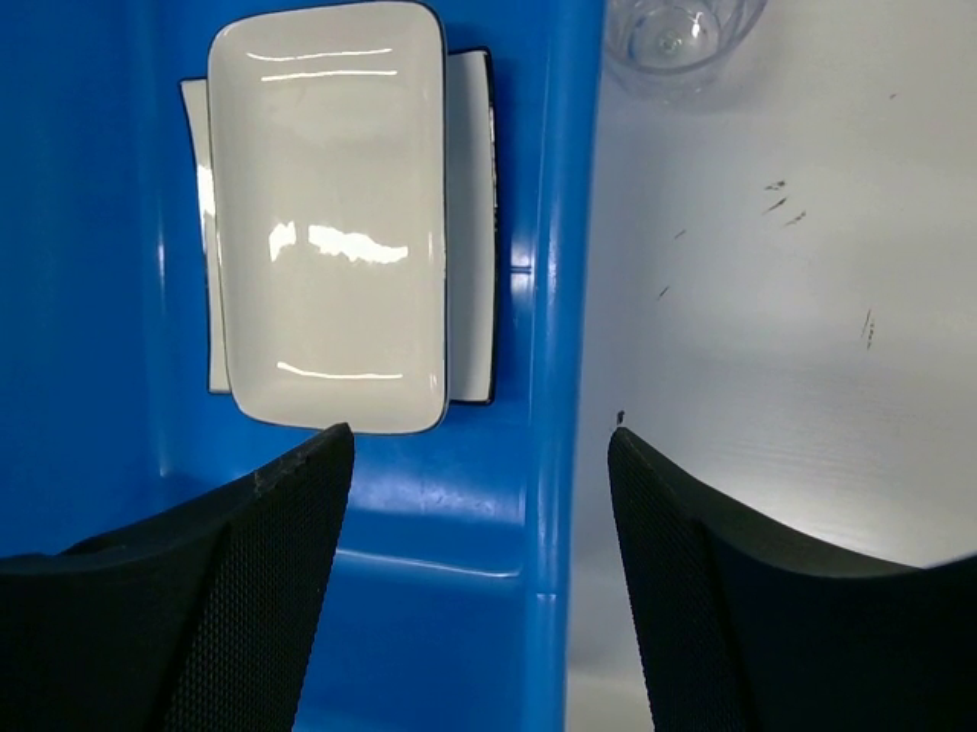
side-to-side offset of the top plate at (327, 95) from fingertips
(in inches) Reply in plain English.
The side offset from the fingertips to the top plate at (327, 95) works out to 3.9in left.

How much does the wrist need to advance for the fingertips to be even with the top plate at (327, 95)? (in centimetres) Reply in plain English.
For the fingertips to be even with the top plate at (327, 95), the arm must advance 26.4cm.

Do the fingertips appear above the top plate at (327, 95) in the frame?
No.

